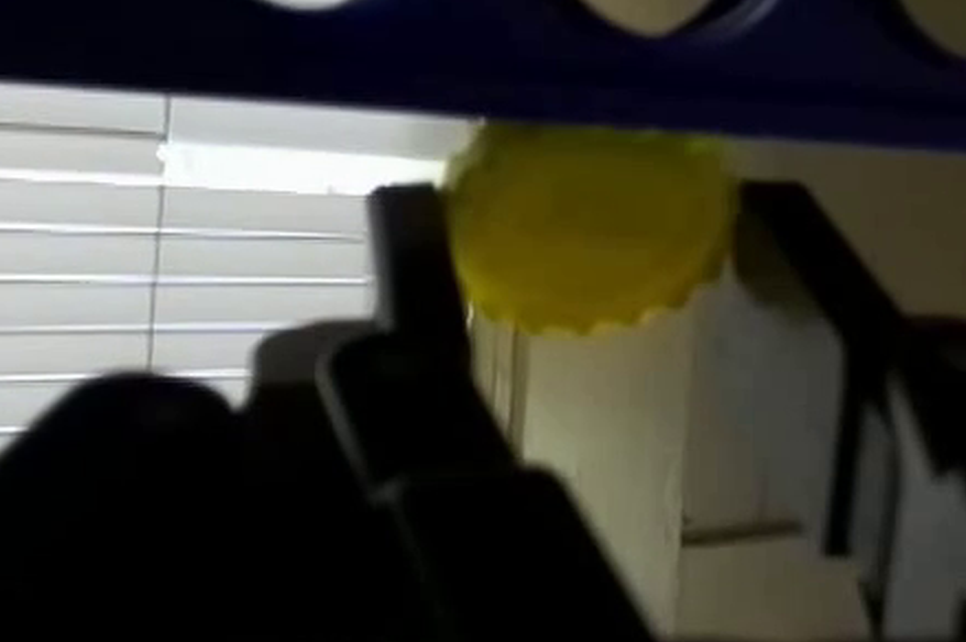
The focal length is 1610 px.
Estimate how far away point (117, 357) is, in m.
0.694
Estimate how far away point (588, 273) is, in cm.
16.2
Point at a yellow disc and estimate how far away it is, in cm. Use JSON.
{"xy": [586, 207], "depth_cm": 16.2}
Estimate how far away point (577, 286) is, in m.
0.162
